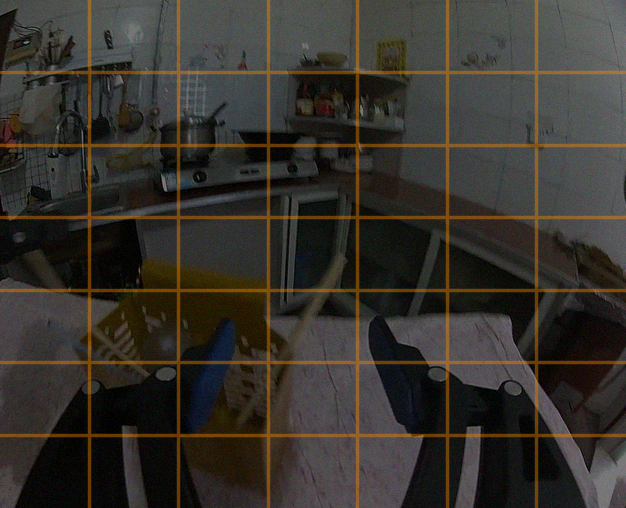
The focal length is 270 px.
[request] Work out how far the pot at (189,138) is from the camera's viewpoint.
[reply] From the lens, the pot at (189,138) is about 0.93m away.
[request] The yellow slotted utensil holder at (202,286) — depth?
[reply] In camera coordinates, the yellow slotted utensil holder at (202,286) has a depth of 0.18m.
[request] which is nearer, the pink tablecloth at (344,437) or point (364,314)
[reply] Between the pink tablecloth at (344,437) and point (364,314), the lens is nearest to the pink tablecloth at (344,437).
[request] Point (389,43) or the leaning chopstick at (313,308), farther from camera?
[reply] Given point (389,43) and the leaning chopstick at (313,308), the farther one from the lens is point (389,43).
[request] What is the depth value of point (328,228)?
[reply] In this image, the depth of point (328,228) is roughly 1.36m.
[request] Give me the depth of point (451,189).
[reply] Along the camera's viewing axis, point (451,189) is 1.40m out.
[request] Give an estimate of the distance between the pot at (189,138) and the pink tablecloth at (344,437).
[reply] The estimated distance from the pink tablecloth at (344,437) to the pot at (189,138) is 1.08m.
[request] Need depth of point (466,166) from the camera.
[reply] Point (466,166) appears at a camera distance of 1.28m.
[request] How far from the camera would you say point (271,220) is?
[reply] In camera coordinates, point (271,220) has a depth of 1.20m.
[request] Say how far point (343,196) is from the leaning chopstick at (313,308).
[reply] The direct distance between point (343,196) and the leaning chopstick at (313,308) works out to 1.16m.
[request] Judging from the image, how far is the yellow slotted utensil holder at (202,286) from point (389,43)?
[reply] As the crow flies, the yellow slotted utensil holder at (202,286) to point (389,43) is 1.95m.
